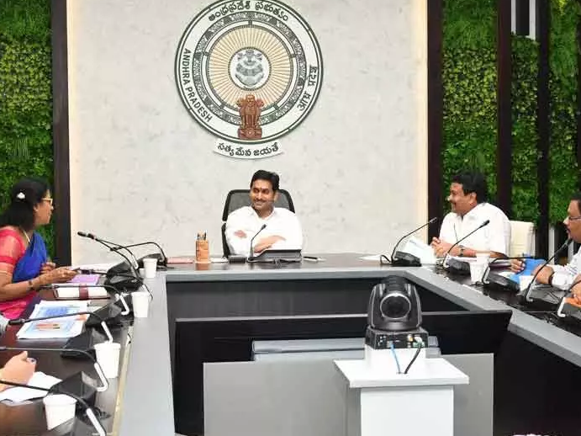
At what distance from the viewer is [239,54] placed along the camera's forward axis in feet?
21.6

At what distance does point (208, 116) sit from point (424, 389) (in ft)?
14.9

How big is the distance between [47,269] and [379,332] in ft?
8.22

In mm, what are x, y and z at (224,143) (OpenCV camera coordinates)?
(-479, -538, 6573)

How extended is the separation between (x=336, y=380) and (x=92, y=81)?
166 inches

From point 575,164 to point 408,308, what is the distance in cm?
477

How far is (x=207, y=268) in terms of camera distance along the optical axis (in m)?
4.67

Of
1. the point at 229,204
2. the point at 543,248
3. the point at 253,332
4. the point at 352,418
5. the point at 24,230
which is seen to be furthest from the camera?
the point at 543,248

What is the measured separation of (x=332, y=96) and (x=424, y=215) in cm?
111

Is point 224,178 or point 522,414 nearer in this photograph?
point 522,414

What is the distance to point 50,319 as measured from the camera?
9.95 feet

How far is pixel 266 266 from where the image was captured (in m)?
4.77

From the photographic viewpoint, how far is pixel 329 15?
6.57 meters

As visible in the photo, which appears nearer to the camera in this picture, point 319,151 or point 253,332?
point 253,332

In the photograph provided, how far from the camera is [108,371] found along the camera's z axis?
87.4 inches

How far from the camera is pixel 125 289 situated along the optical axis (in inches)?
151

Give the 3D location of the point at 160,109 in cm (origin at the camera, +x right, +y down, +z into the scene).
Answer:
(-93, -78, 651)

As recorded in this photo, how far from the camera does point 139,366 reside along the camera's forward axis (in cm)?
230

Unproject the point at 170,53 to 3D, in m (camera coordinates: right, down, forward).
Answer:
(-0.85, -1.17, 6.49)

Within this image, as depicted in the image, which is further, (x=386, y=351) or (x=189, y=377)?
(x=189, y=377)

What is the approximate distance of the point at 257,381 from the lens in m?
2.76

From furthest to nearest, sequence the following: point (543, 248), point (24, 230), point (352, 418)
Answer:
point (543, 248)
point (24, 230)
point (352, 418)

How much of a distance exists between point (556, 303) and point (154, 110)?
13.0 ft
